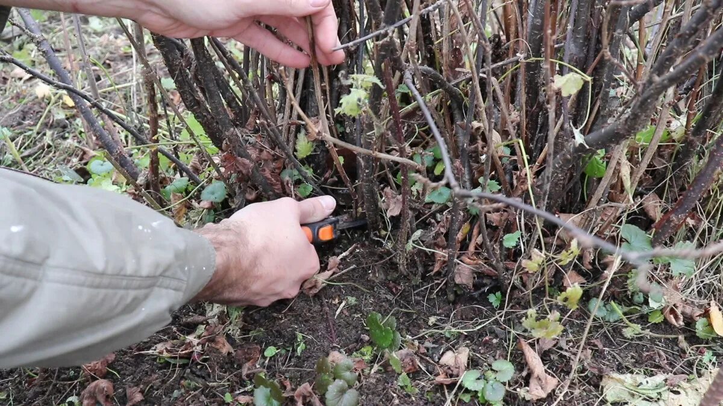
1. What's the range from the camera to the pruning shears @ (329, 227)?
Approximately 938 mm
